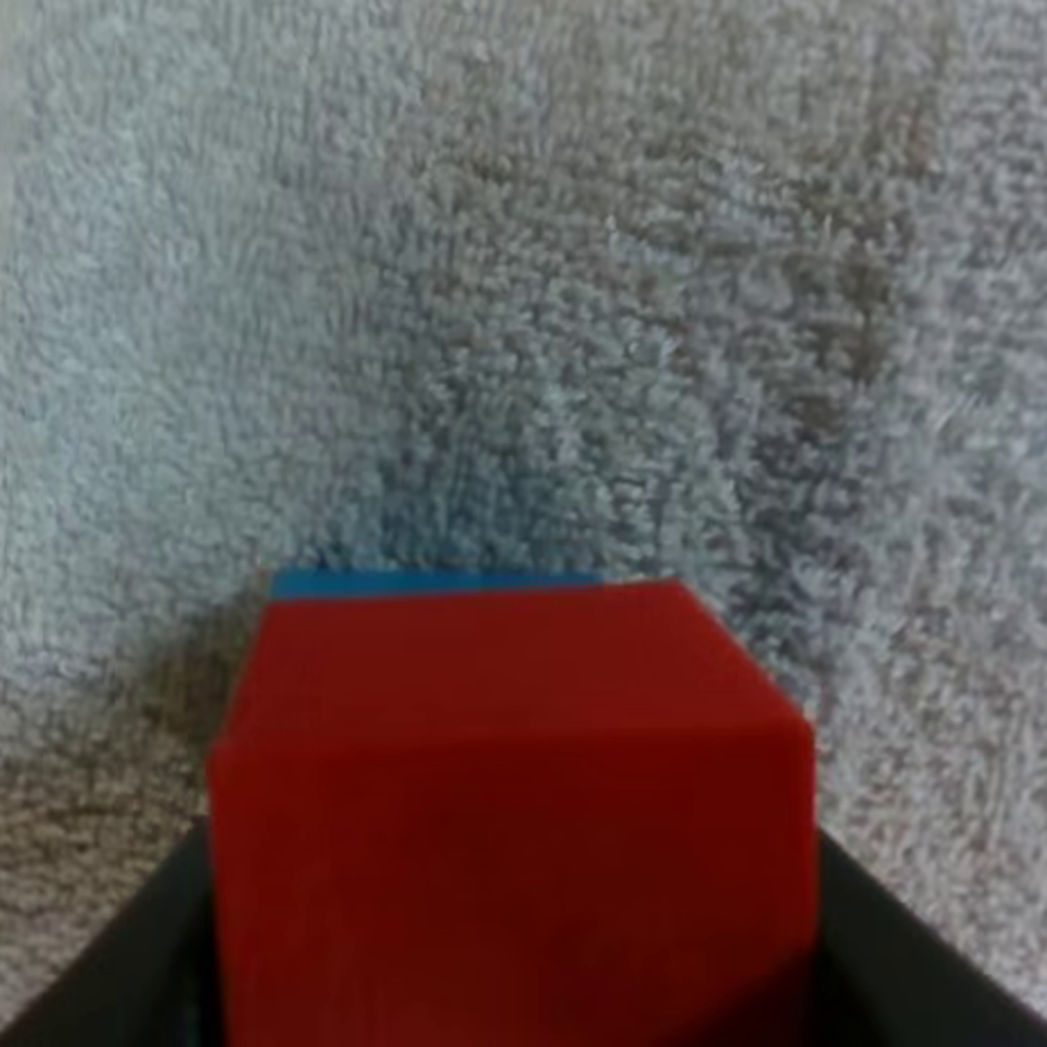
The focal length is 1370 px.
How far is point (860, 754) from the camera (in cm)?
17.8
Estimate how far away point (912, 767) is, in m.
0.179
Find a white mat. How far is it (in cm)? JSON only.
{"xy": [586, 234], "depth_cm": 16.7}
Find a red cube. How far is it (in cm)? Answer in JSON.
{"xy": [512, 821], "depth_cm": 8.4}
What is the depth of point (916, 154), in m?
0.168
